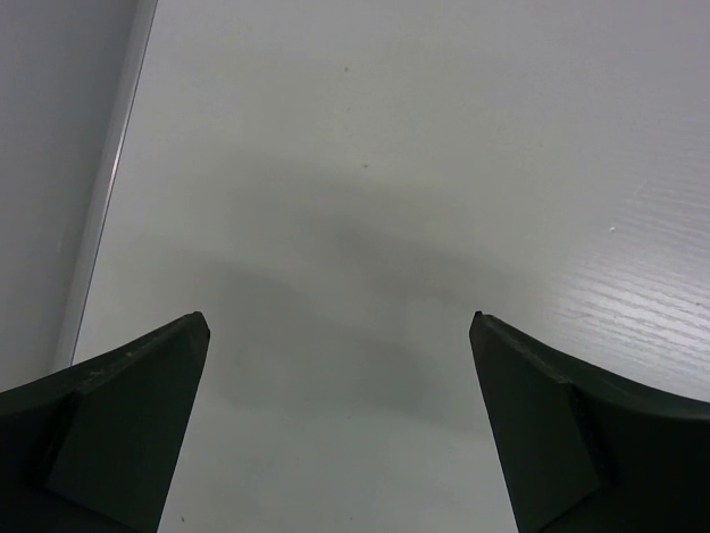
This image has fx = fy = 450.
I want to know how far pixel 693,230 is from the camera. I'd say 182 mm.
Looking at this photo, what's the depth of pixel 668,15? Approximately 188 mm.
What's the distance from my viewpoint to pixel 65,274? Estimated at 341 mm.
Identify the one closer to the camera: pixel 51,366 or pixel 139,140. Going with pixel 139,140.
